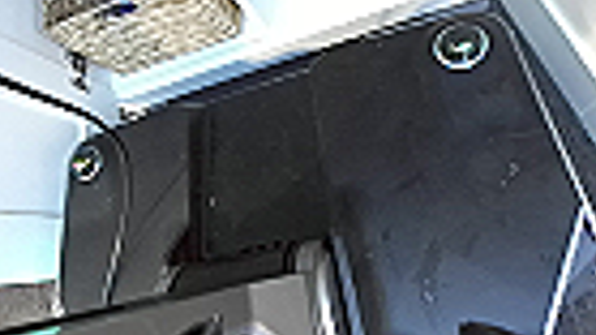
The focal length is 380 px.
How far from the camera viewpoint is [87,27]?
2.199 feet

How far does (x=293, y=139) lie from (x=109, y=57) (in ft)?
1.554

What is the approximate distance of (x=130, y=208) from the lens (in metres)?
0.523

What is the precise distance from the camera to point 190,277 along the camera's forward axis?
1.226 feet

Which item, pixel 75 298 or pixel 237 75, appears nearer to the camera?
pixel 75 298

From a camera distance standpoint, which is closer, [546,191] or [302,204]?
[546,191]

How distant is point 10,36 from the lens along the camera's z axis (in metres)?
0.607

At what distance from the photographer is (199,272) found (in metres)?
0.375

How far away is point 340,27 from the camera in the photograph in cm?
71.9

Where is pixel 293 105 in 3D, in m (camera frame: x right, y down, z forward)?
(-0.006, -0.089, 0.530)

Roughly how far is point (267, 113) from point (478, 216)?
302 mm

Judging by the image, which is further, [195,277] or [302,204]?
[302,204]

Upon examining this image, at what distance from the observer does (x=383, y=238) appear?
0.403 m

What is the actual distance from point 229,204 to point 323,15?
43.9cm

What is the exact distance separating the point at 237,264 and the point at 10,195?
0.447 metres

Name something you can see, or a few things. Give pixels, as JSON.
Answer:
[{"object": "woven basket", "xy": [135, 6]}]

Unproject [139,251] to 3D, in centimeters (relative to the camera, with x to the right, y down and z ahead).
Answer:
(-21.4, 11.3, 49.8)

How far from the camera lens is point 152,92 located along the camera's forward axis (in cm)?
78.7
